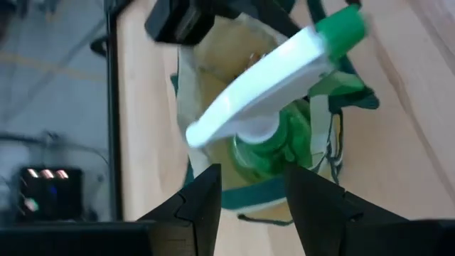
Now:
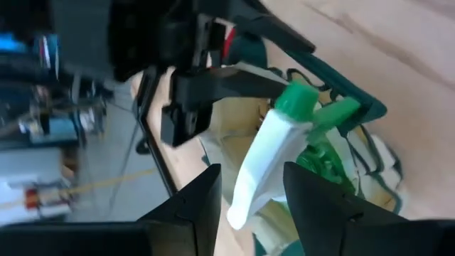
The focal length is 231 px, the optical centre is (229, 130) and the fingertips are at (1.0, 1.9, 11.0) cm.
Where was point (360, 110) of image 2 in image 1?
[359, 93]
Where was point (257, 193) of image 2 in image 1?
[233, 118]
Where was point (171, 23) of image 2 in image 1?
out of view
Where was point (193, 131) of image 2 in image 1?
[182, 37]
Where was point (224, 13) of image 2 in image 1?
out of view
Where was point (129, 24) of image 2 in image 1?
out of view
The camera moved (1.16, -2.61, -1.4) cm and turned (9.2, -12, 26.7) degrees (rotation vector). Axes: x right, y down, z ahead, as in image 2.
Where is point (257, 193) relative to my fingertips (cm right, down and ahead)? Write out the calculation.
Same point in image 1: (233, 118)
Lens distortion: small
With the camera's turn undone = (233, 118) rotated by (-9.2, 12, -26.7) degrees = (283, 142)
Parallax in y = 142 - 193 = -51 px
Pixels from centre = 142 - 130 = 12 px
Depth = (focal length · move down - pixels from centre · move ahead) / parallax = (231 · (-2.61) - 12 · (-1.4)) / (-51) = (-602.91 - (-16.8)) / (-51) = -586.11 / (-51) = 11.5 cm
Right of the camera = (x - centre x) · depth / focal length = (257 - 229) · 11.5 / 231 = 1.4 cm
Down from the camera = (y - centre y) · depth / focal length = (193 - 130) · 11.5 / 231 = 3.1 cm
Offset = (right, down, depth) - fingertips = (1.4, 3.1, 11.5) - (1.0, 1.9, 11.0) = (0.4, 1.2, 0.5) cm
Between the fingers? maybe
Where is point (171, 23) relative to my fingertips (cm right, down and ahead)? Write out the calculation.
Same point in image 1: out of view, so can't triangulate
Estimated depth ≈ 15.0 cm
Right of the camera = (x - centre x) · depth / focal length = (171 - 229) · 15.0 / 231 = -3.8 cm
Down from the camera = (y - centre y) · depth / focal length = (23 - 130) · 15.0 / 231 = -6.9 cm
Offset = (right, down, depth) - fingertips = (-3.8, -6.9, 15.0) - (1.0, 1.9, 11.0) = (-4.8, -8.8, 4.0) cm
Between the fingers? no
